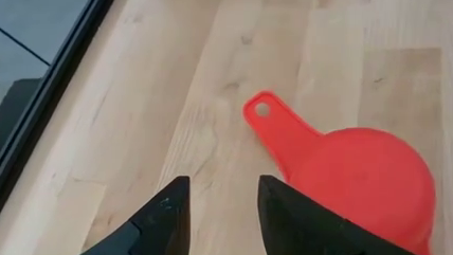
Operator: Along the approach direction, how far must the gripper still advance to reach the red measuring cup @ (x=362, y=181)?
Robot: The red measuring cup @ (x=362, y=181) is 2.1 in ahead.
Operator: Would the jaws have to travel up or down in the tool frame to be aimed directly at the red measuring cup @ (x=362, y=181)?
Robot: In the gripper's frame, the vertical direction toward the red measuring cup @ (x=362, y=181) is down.
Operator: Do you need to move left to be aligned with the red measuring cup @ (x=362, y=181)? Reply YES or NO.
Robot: NO.
